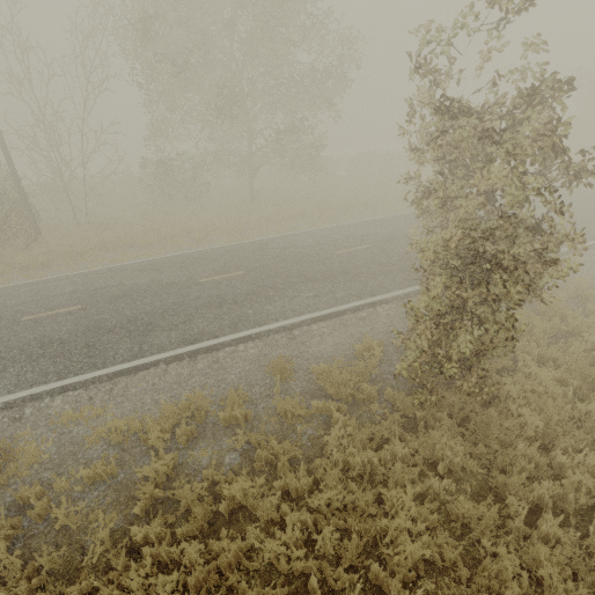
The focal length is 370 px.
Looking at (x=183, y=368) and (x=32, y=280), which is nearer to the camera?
(x=183, y=368)

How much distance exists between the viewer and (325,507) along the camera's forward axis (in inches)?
200

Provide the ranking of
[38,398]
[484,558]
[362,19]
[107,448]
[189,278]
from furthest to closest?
[362,19]
[189,278]
[38,398]
[107,448]
[484,558]

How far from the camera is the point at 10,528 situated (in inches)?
197

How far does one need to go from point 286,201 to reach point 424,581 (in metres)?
20.4

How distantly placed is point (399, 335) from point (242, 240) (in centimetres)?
1107

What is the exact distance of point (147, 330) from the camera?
9.50m

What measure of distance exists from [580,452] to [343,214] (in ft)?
51.0

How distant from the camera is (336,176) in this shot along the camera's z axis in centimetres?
2903

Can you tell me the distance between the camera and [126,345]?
29.3ft

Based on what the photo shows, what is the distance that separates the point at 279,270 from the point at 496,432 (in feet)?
27.3

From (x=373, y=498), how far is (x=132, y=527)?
3.43 meters

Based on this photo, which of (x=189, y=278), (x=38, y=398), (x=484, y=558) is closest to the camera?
(x=484, y=558)

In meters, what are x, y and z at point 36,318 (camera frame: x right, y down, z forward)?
(-7.28, 0.62, 10.30)

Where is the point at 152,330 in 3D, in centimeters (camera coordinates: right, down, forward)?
(-374, 87, 949)

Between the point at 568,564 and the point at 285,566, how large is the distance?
3496 millimetres

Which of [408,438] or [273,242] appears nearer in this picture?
[408,438]

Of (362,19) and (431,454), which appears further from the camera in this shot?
(362,19)

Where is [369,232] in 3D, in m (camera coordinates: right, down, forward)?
(3.05, -2.73, 15.87)

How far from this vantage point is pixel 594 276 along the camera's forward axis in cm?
1149

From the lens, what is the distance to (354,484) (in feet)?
17.5

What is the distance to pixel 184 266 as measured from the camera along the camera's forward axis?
44.0 ft
